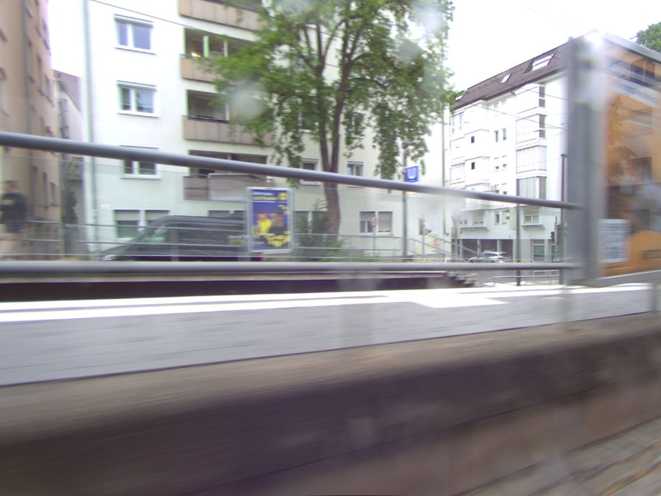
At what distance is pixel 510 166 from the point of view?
3984cm

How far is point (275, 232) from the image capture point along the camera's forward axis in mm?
12542

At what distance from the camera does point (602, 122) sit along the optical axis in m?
2.97

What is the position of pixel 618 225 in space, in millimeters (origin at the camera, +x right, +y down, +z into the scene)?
(2315, -173, 3127)

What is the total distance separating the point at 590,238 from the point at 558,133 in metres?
0.81

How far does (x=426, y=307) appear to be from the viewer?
11.4ft

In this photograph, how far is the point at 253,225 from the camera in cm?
1220

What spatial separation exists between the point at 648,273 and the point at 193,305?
12.8 ft

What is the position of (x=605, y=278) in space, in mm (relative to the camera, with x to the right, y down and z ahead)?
(2162, 234, 3060)

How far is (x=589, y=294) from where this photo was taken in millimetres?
4546

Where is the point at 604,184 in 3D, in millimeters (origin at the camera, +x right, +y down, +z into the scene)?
(2124, -474, 3027)

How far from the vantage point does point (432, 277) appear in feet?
44.9

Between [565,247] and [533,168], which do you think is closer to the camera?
[565,247]

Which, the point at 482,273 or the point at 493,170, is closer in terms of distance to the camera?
the point at 482,273

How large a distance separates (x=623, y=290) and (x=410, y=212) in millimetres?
20687

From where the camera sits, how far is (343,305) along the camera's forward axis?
3.29 meters

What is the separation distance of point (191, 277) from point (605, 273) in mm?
8558

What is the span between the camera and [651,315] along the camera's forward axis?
3366mm

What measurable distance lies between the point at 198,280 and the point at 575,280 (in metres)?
8.98

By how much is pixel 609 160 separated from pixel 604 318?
1.22m

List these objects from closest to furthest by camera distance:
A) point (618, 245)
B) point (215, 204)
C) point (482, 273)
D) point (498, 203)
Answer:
1. point (618, 245)
2. point (482, 273)
3. point (215, 204)
4. point (498, 203)

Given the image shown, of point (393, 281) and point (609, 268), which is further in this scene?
point (393, 281)

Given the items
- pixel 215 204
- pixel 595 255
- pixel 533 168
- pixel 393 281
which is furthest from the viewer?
pixel 533 168
